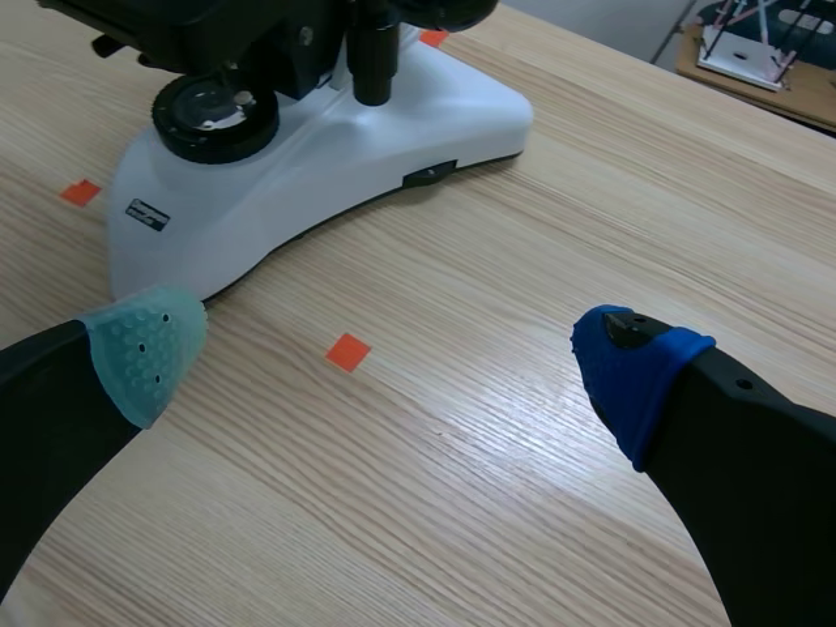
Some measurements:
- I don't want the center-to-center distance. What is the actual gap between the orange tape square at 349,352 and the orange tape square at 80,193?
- 19.5 centimeters
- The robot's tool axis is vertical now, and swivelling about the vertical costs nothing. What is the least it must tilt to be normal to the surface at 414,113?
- 23 deg
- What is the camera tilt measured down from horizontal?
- 60 deg
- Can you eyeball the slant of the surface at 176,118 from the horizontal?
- 9 deg
